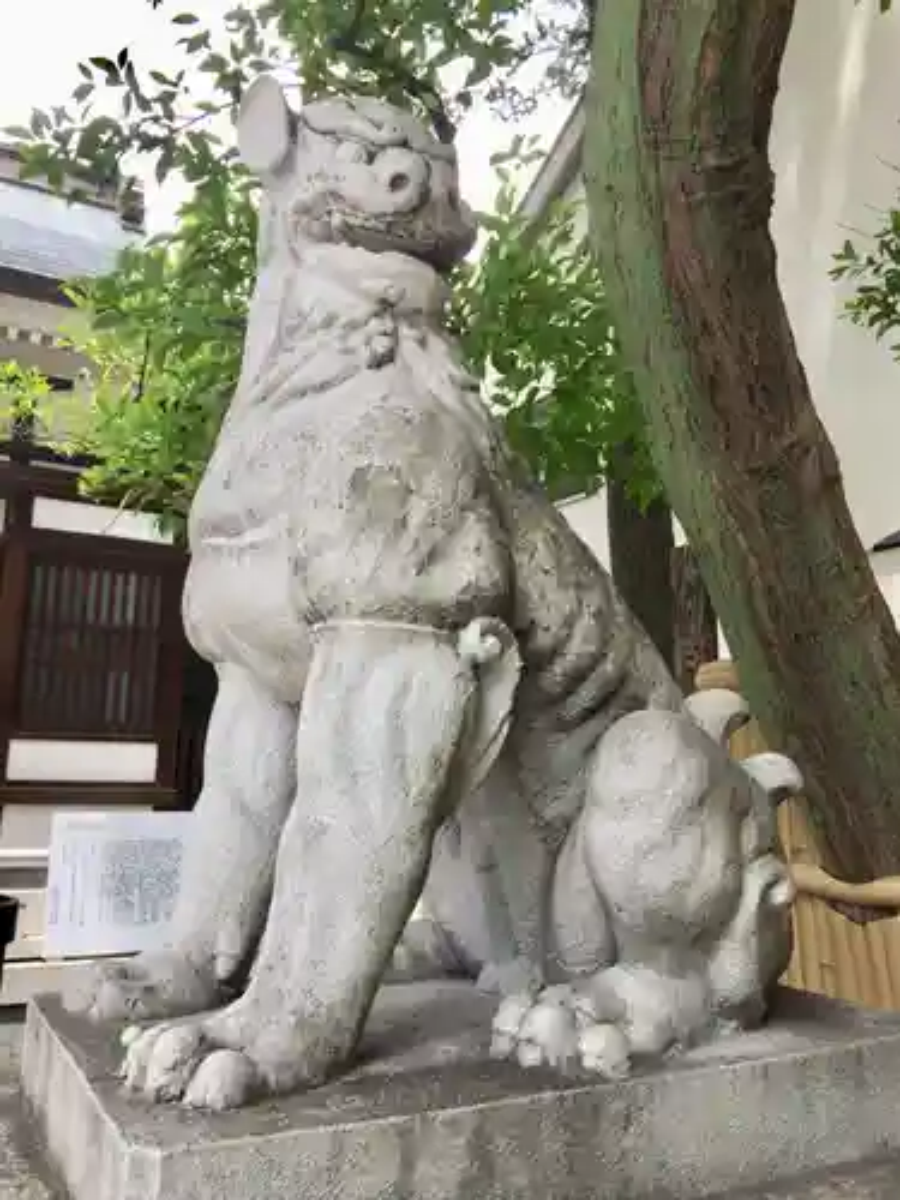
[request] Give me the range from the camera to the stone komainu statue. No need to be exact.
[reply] 1.8 meters
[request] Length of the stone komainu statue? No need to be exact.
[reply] 1.0 meters
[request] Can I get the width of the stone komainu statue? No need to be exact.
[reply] 0.5 meters
